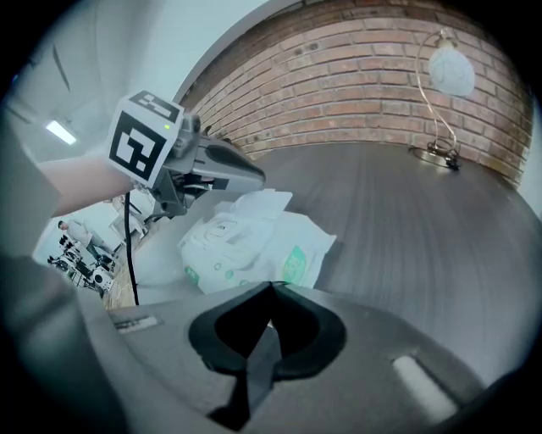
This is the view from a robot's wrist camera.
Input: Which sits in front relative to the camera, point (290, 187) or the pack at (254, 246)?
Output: The pack at (254, 246)
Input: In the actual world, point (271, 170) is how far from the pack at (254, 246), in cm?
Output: 34.3 cm
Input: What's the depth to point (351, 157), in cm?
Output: 34.5 cm
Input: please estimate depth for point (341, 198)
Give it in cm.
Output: 21.4 cm
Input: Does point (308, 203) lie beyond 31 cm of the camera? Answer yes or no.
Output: No
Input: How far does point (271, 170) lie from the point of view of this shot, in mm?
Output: 421 mm
